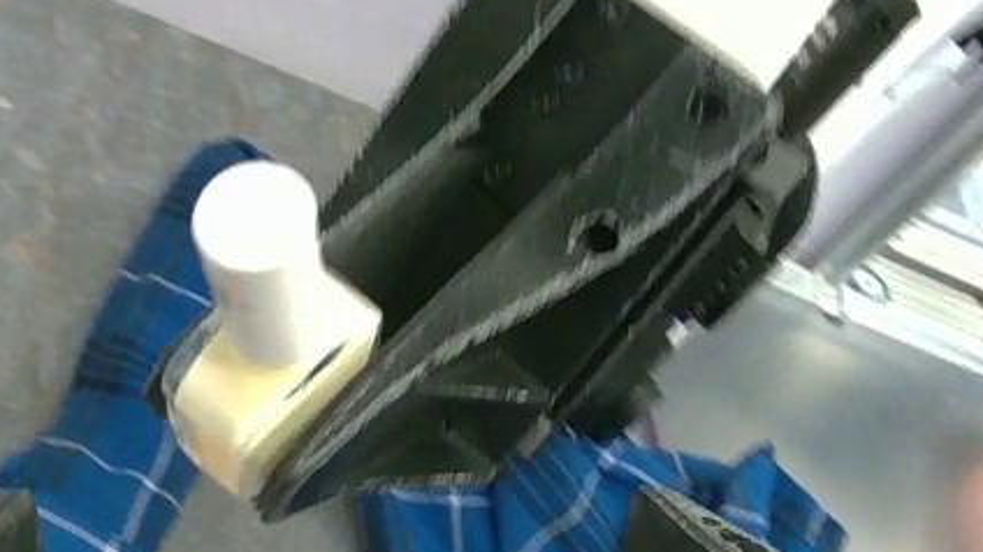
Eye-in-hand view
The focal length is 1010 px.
the blue plaid sleeve at 103,474 offset left or right of the fingertips ... Left by 4 inches.
camera depth of the white cap ... 5 inches.
forward distance from fingertips along the gripper's pointing direction to the blue plaid sleeve at 103,474 ... 7 inches.
